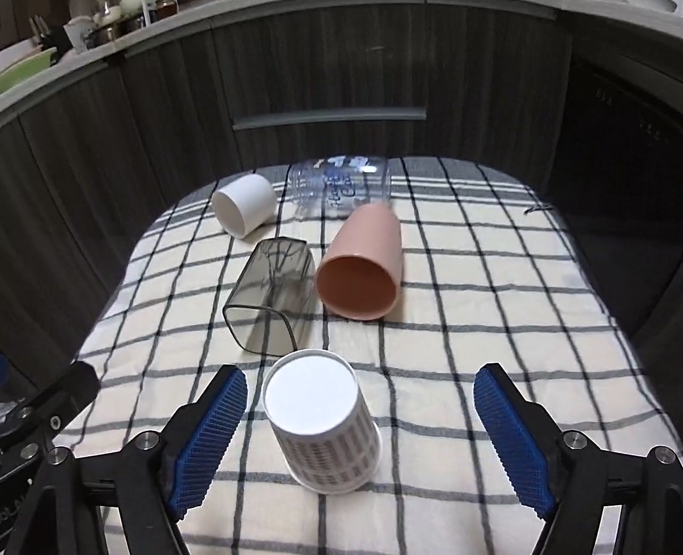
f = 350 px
Estimate how far the striped paper cup at (321, 431) lies from point (273, 88) in the physical scene. Answer n/a if you can't see it.
~99.3 centimetres

What distance is the checked cloth at (469, 284) from the camera at? Answer n/a if you can't see it.
~34.2 centimetres

Which is at less depth: point (565, 125) or point (444, 517)?
point (444, 517)

What's farther from the viewpoint: point (218, 302) or point (466, 177)?
point (466, 177)

